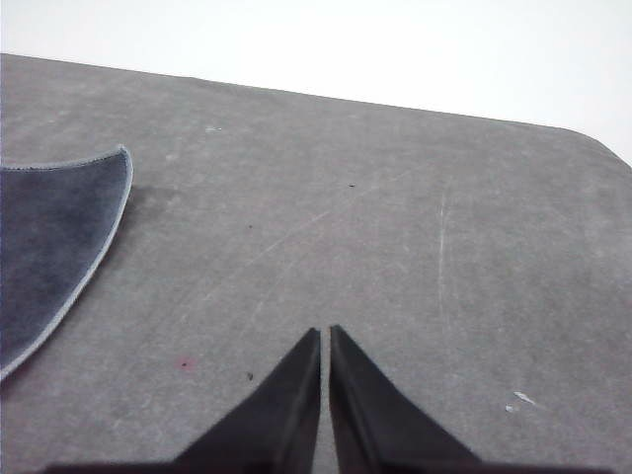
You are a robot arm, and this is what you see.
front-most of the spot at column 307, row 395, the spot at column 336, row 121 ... The spot at column 307, row 395
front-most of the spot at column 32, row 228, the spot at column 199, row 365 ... The spot at column 199, row 365
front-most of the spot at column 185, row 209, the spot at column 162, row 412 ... The spot at column 162, row 412
